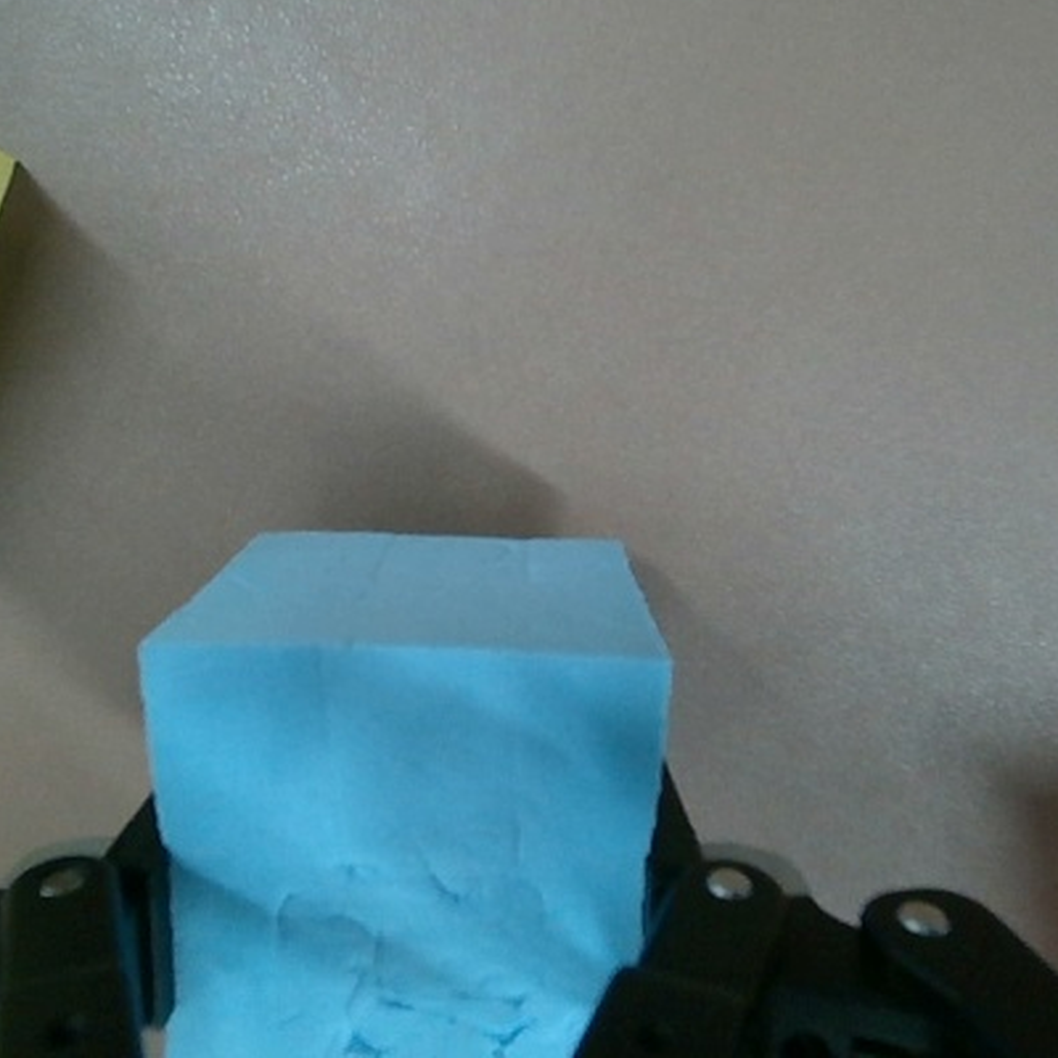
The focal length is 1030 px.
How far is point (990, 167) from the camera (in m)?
0.182
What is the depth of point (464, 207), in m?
0.186
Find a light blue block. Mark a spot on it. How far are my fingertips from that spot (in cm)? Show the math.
Where the fingertips would meet: pixel (422, 822), depth: about 16.4 cm
Light blue block: pixel (411, 728), depth: about 11.6 cm
Ahead = object depth - fingertip depth = 11.6 - 16.4 = -4.8 cm
Right of the fingertips: about 0.2 cm
Down from the fingertips: about -2.9 cm
Distance = sqrt(ahead^2 + right^2 + down^2) = sqrt((-4.8)^2 + 0.2^2 + (-2.9)^2) = 5.6 cm
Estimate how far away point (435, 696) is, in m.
0.115
